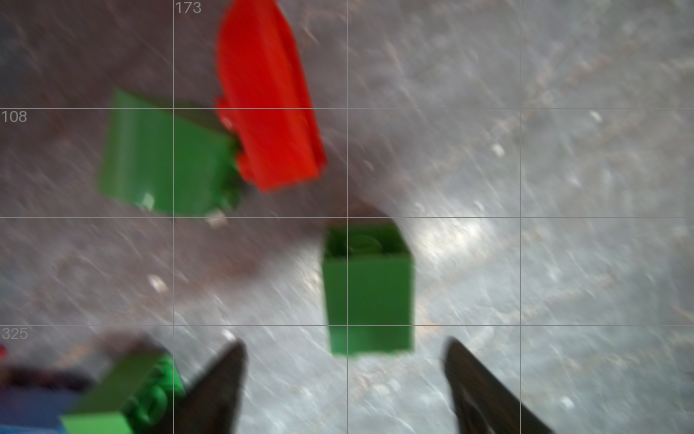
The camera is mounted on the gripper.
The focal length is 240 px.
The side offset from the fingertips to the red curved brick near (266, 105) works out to 2.0 centimeters to the left.
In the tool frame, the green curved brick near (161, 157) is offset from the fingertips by 5.7 centimeters to the left, 6.8 centimeters up and 1.6 centimeters forward.
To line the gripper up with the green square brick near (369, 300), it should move 1.0 centimeters to the right and 2.5 centimeters up.
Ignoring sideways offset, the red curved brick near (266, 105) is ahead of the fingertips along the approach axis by 1.0 centimeters.
